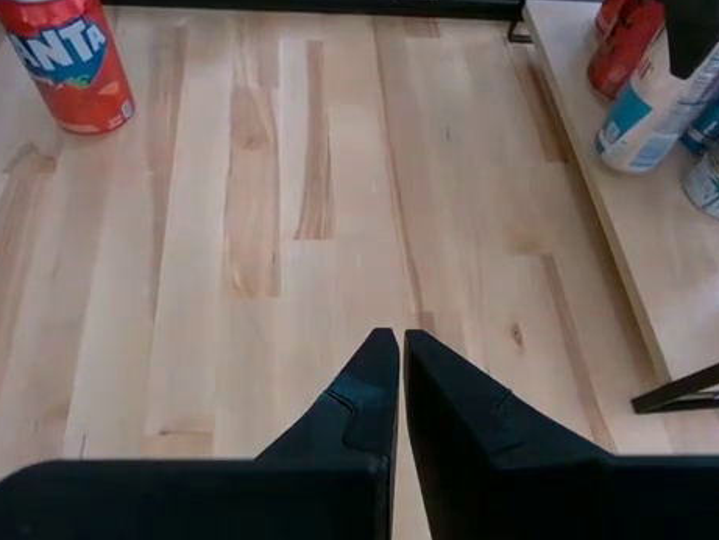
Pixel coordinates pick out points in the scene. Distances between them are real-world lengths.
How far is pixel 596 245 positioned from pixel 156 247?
352 mm

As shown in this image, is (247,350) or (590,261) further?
(590,261)

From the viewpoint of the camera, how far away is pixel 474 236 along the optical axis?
412 mm

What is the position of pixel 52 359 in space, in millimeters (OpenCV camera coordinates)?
(-201, 59, 330)

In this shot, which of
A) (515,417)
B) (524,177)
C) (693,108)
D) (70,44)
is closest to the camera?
(515,417)

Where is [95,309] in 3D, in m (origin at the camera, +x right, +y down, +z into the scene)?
(-0.182, 0.027, 0.350)

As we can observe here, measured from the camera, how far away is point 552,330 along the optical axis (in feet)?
1.242

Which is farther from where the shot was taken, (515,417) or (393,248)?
(393,248)

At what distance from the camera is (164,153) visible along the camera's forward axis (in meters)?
0.420

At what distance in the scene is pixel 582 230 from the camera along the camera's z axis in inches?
16.80

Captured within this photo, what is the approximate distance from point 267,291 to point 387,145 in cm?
17.5

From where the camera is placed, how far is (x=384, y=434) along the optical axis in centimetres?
6.4

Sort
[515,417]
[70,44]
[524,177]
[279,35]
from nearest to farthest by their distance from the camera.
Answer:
[515,417]
[70,44]
[524,177]
[279,35]

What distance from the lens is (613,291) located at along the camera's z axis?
0.400 metres

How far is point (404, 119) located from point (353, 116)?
0.048 m

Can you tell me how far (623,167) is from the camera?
14.82 inches

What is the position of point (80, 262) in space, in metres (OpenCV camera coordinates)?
(-0.202, -0.005, 0.365)

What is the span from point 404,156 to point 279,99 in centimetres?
12.8

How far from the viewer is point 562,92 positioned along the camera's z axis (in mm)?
440

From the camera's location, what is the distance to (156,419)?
12.57 inches

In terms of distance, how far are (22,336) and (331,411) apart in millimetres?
347

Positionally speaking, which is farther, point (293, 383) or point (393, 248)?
point (393, 248)

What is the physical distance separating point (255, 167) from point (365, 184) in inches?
3.69
